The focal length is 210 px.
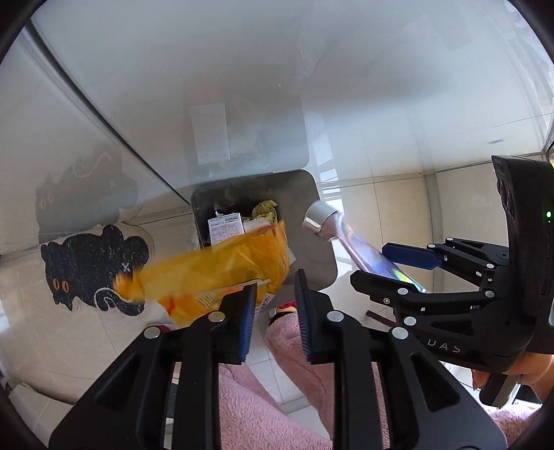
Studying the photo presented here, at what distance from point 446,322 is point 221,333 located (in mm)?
110

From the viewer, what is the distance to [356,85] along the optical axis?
0.304 feet

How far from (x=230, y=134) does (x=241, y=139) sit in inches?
0.62

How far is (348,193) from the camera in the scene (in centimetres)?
79.4

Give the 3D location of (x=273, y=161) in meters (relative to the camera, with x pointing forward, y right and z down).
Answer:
(0.251, -0.004, -0.075)

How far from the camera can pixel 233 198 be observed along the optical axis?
0.416 metres

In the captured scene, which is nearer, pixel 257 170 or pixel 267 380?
pixel 257 170

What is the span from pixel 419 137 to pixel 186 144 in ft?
0.866

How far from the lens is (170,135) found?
0.115m

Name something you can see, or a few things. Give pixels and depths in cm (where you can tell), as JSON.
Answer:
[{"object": "yellow snack packet", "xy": [222, 270]}, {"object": "black cat-shaped mat", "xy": [90, 263]}, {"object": "grey open trash bin", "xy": [323, 245]}, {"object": "holographic tube", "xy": [360, 249], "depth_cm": 15.9}]

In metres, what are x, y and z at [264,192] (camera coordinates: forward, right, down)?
(0.425, -0.026, -0.061)

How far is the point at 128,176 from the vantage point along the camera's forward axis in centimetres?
16.6

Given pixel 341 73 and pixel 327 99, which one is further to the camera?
pixel 327 99

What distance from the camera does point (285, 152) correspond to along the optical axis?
22.3cm

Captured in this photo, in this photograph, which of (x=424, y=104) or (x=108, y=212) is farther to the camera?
(x=108, y=212)

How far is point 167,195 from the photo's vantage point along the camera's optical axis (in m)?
0.318

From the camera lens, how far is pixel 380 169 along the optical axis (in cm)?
54.3

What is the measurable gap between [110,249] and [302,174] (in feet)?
2.085
